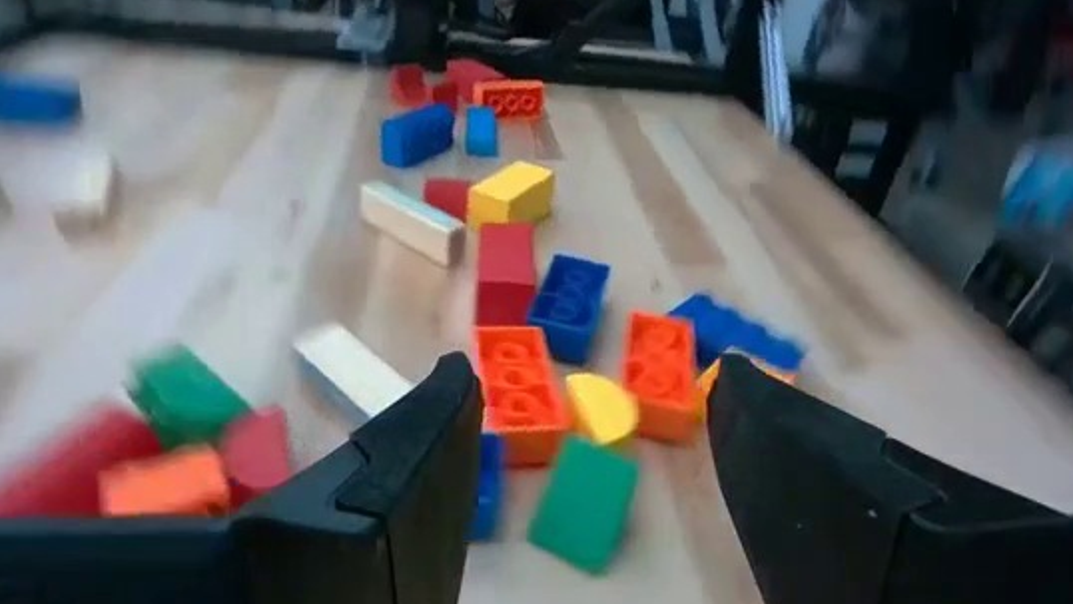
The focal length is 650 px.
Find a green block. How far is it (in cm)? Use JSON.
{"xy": [581, 513], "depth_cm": 21.6}
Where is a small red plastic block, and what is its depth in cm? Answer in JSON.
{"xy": [254, 449], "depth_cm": 19.5}
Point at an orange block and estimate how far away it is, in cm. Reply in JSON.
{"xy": [523, 417], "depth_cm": 23.3}
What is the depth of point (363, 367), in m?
0.25
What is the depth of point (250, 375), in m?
0.25
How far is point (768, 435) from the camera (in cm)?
8.1
